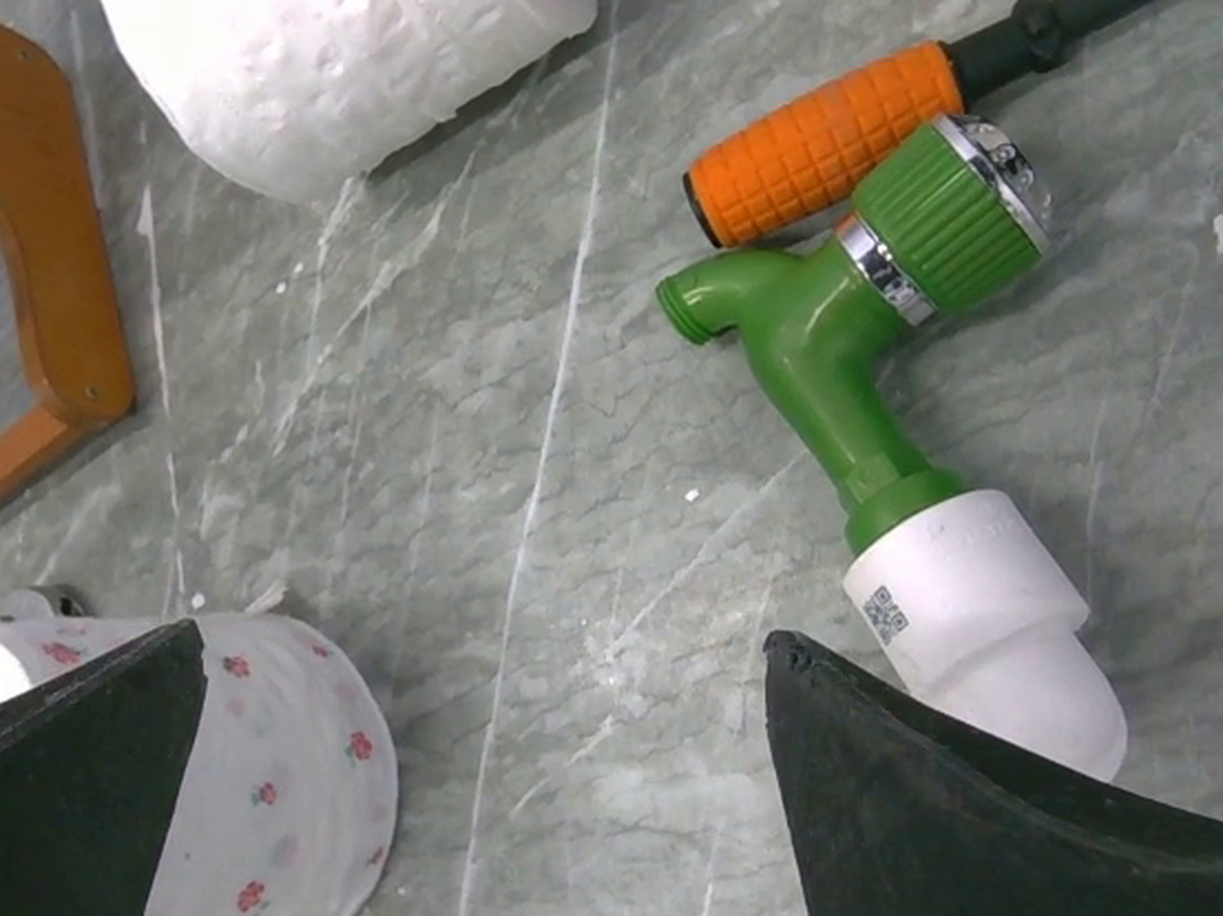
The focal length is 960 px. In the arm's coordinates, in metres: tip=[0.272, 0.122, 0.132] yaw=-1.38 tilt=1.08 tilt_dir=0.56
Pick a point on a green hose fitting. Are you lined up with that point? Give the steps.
Green hose fitting: pixel (941, 237)
Going straight down, the gripper lands at: (758, 636)
Gap right in the picture ≈ 0.054 m
Gap up in the picture ≈ 0.083 m
Picture right, in the arm's axes = (cos(yaw), sin(yaw)) = (cos(-1.38), sin(-1.38)) = (0.190, -0.982)
Picture up, in the arm's axes = (-sin(yaw), cos(yaw)) = (0.982, 0.190)
Move = gap right × picture right + gap up × picture up = 0.054 × (0.190, -0.982) + 0.083 × (0.982, 0.190) = (0.092, -0.037) m
Goal = tip + move = (0.272, 0.122) + (0.092, -0.037) = (0.364, 0.085) m
Distance to move = √(0.092² + (-0.037)²) = 0.099 m
Lined up (within 0.02 m)? 0.099 ≥ 0.02, so no
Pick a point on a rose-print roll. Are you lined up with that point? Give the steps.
Rose-print roll: pixel (277, 841)
Going straight down, the gripper lands at: (758, 636)
Gap right in the picture ≈ -0.118 m
Gap up in the picture ≈ -0.058 m
Picture right, in the arm's axes = (cos(yaw), sin(yaw)) = (cos(-1.38), sin(-1.38)) = (0.190, -0.982)
Picture up, in the arm's axes = (-sin(yaw), cos(yaw)) = (0.982, 0.190)
Move = gap right × picture right + gap up × picture up = -0.118 × (0.190, -0.982) + (-0.058) × (0.982, 0.190) = (-0.079, 0.105) m
Goal = tip + move = (0.272, 0.122) + (-0.079, 0.105) = (0.193, 0.227) m
Distance to move = √((-0.079)² + 0.105²) = 0.131 m
Lined up (within 0.02 m)? 0.131 ≥ 0.02, so no
